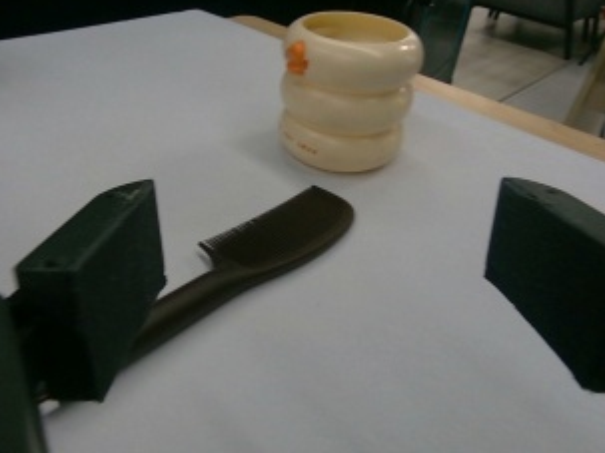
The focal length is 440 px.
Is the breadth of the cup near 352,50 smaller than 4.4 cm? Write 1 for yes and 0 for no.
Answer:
0
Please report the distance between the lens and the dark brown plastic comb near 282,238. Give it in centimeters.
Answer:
Approx. 26.8 cm
